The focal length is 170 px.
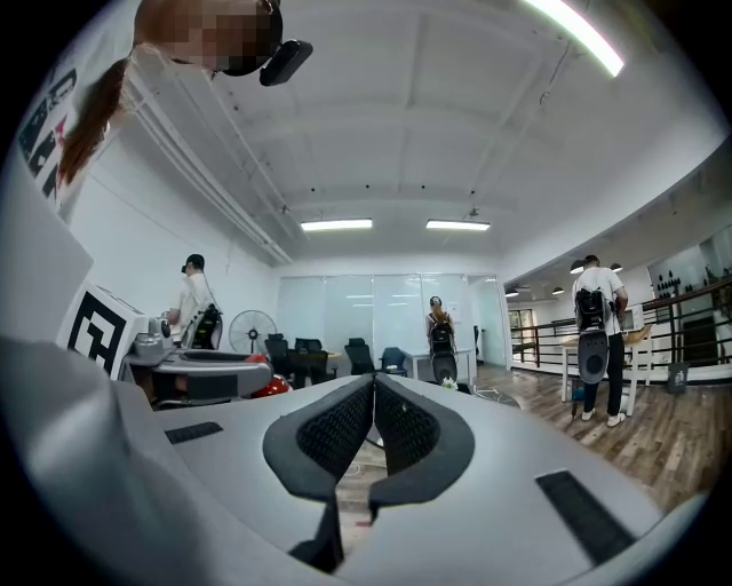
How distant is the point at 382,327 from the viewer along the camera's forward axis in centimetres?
351.6

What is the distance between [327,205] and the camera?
3.060 meters

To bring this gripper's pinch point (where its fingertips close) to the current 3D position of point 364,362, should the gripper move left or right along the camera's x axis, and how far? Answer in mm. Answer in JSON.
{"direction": "left", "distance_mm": 202}

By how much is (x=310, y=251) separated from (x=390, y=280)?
2.037 meters

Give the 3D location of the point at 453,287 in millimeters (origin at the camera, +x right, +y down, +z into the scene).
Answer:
(1779, -88, 3744)

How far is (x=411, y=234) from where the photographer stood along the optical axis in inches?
159.76

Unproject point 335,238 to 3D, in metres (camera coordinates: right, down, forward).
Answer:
(-0.964, -1.285, 4.013)

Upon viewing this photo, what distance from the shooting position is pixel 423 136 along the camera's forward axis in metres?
2.035

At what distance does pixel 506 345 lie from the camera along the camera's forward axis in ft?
11.090

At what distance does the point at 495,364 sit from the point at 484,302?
162.1 centimetres

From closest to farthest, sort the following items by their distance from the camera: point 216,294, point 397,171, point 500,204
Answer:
point 216,294 < point 397,171 < point 500,204

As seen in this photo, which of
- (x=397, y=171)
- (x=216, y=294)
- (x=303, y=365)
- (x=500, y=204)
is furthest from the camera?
(x=500, y=204)

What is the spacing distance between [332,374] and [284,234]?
360.7 cm

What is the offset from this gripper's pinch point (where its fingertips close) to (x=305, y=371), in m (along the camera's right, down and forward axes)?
(-0.846, 0.925, 1.813)

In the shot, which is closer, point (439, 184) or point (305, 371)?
point (305, 371)

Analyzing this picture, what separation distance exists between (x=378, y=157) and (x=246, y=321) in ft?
11.532

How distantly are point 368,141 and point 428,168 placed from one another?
1134 millimetres

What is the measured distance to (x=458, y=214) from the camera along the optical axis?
3.462 meters

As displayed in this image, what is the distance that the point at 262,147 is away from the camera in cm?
197.4

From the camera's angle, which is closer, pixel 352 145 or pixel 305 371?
pixel 305 371

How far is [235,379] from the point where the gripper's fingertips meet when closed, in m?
0.110

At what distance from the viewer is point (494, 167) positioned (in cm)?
233.7

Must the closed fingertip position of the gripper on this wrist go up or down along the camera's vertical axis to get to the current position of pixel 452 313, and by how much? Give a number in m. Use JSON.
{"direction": "down", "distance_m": 0.416}

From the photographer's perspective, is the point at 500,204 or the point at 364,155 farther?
the point at 500,204

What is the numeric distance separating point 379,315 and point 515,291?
4.522 metres

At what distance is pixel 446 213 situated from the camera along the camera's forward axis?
11.408 ft

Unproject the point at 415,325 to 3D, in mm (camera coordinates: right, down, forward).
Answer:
(845, 714, 3536)
